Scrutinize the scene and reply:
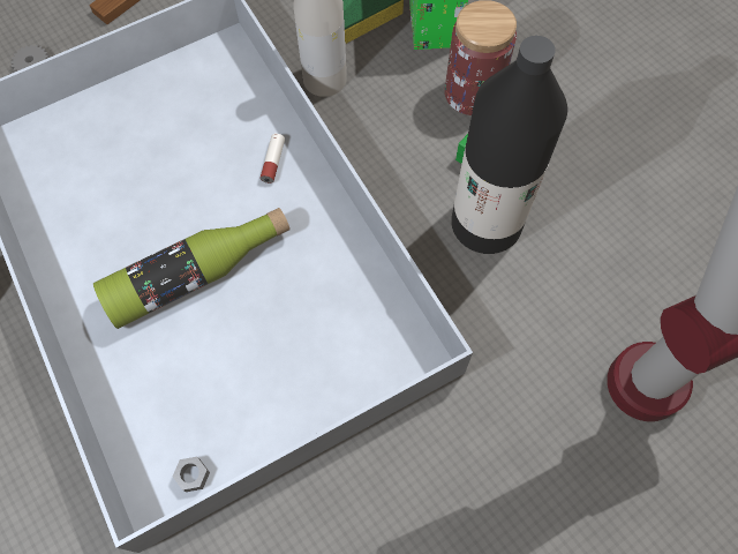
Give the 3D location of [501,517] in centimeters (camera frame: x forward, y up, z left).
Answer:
(77.8, -25.2, -13.8)

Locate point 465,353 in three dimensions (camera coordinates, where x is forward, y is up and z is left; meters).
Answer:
(0.773, -0.080, -0.100)

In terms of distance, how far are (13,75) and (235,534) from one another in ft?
2.08

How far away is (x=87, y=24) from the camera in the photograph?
3.469 feet

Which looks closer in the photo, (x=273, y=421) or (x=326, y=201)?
(x=273, y=421)

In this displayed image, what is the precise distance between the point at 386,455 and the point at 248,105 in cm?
49.9

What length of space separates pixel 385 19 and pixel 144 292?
520 millimetres

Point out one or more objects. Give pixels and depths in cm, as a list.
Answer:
- nut [182, 469]: 78.4 cm
- bottle [182, 268]: 83.2 cm

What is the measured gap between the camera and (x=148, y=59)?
1020mm

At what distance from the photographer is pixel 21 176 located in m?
0.95

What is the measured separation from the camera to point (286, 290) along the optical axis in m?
0.88

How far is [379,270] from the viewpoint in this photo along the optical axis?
2.925ft

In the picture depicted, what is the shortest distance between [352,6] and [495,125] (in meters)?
0.43

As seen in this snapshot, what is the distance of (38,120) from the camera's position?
0.99 metres

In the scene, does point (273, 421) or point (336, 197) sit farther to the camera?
point (336, 197)

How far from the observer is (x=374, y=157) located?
3.152 feet

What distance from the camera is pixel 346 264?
0.90 meters

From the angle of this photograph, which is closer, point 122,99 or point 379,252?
point 379,252
